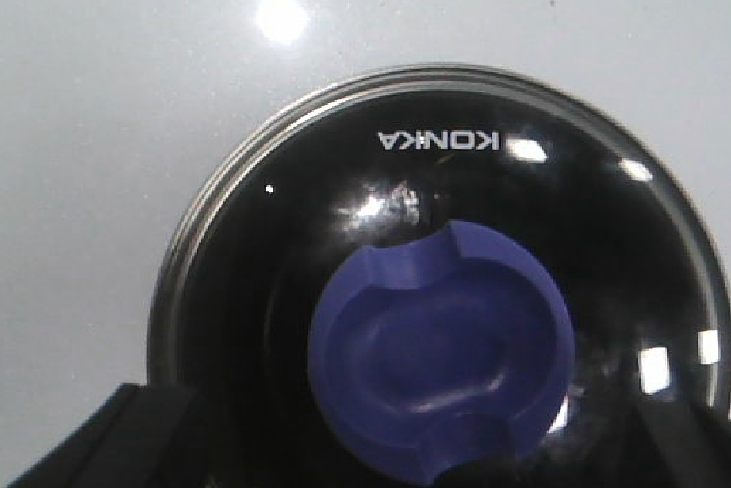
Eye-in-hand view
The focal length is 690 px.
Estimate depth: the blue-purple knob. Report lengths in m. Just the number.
0.162
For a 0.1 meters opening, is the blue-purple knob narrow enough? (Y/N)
Y
